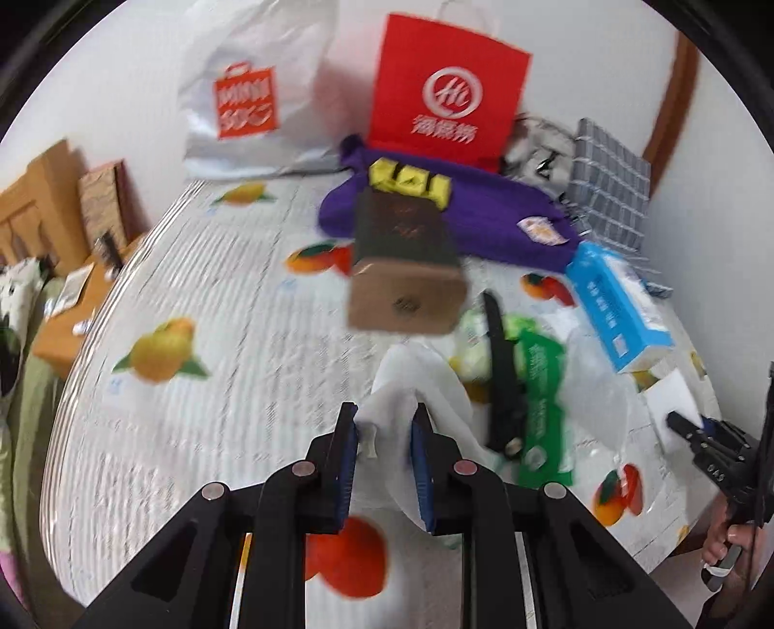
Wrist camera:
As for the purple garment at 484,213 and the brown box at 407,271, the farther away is the purple garment.
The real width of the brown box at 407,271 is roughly 7.5 cm.
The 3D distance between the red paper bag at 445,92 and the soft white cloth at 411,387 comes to 43.8 cm.
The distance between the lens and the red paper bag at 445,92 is 32.1 cm.
